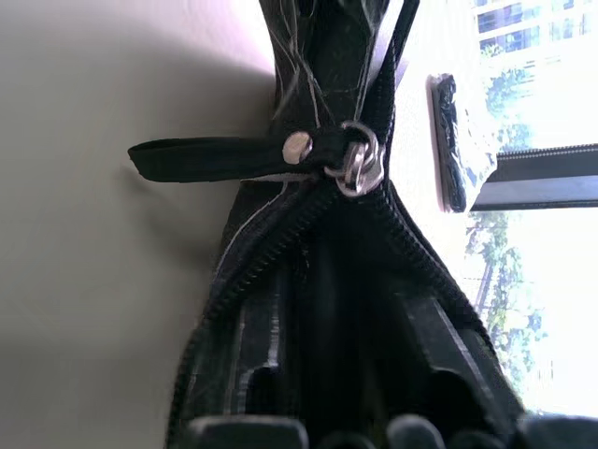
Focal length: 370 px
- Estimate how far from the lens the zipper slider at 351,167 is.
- 2.6 inches.
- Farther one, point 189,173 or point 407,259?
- Point 189,173.
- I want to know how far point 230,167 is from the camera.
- 3.1 inches.
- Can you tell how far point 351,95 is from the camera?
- 2.8 inches.
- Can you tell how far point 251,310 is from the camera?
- 2.4 inches.
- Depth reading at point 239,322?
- 2.4 inches.
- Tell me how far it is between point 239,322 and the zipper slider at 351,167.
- 1.3 inches.
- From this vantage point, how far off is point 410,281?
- 2.6 inches.
